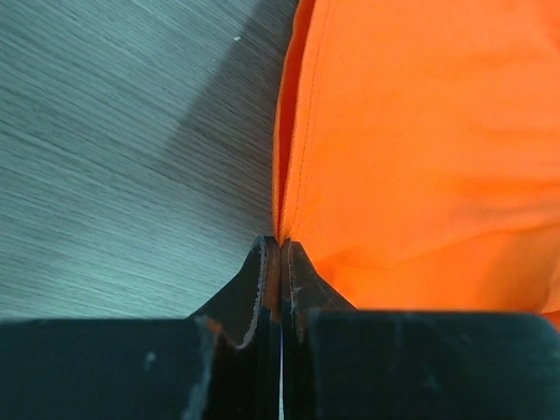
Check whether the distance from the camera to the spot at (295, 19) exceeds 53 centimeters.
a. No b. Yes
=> a
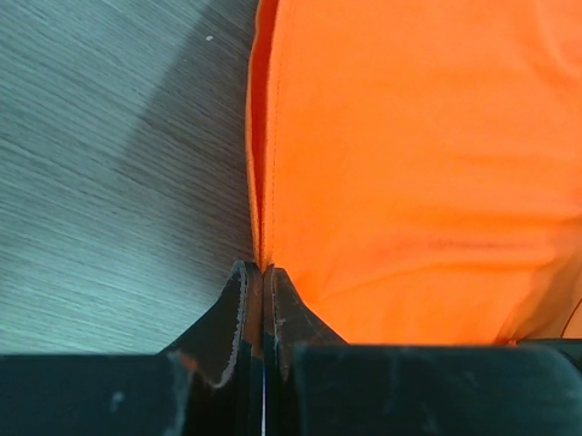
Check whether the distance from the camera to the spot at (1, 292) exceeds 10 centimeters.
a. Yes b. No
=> a
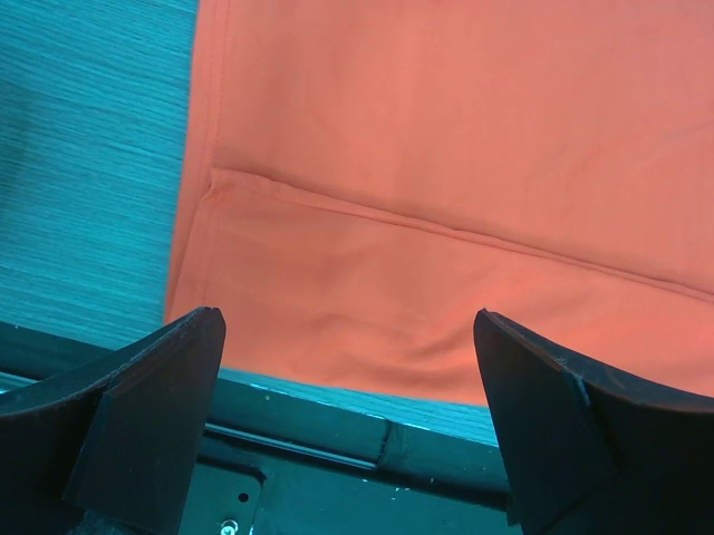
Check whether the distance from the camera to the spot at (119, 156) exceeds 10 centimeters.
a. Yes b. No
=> a
